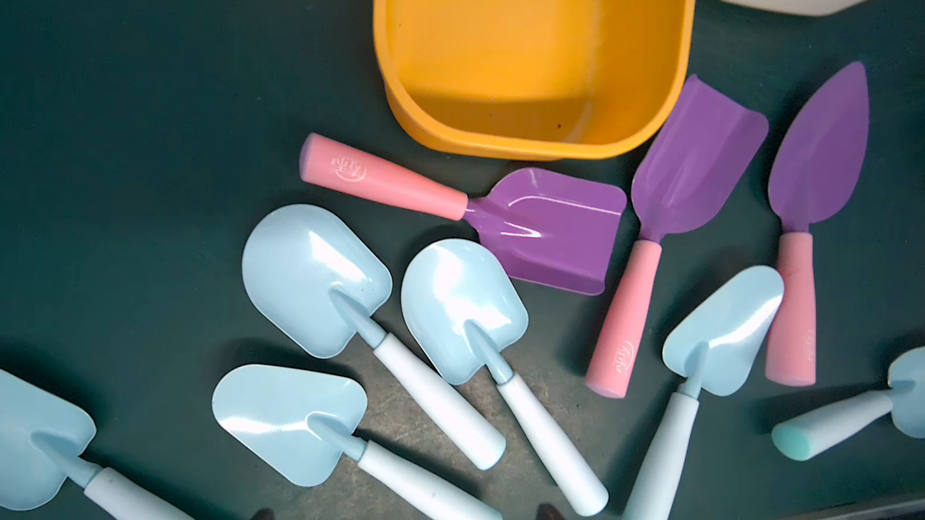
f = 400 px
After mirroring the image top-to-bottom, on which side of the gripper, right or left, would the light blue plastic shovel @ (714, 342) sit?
right
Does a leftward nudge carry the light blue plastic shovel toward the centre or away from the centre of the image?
toward the centre
